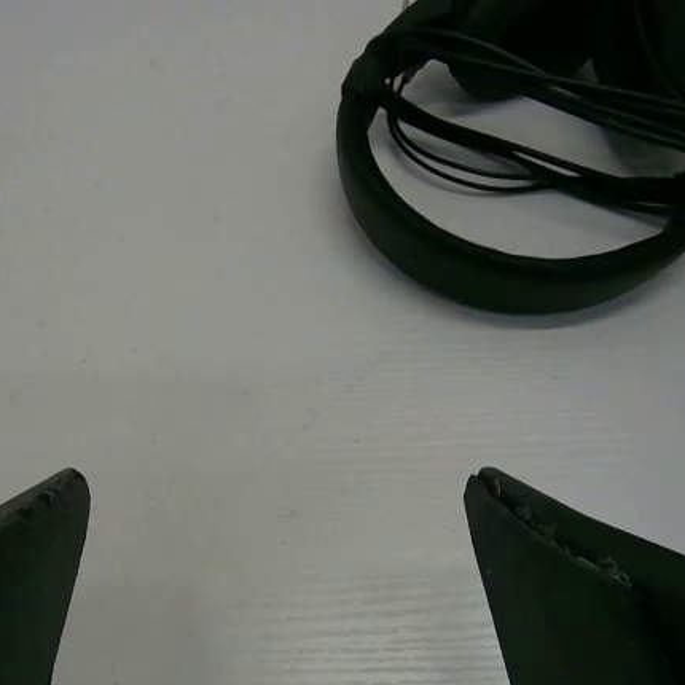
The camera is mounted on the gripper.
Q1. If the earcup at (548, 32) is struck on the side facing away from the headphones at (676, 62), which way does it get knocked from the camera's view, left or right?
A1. right

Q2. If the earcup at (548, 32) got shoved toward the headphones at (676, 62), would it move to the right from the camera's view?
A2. yes

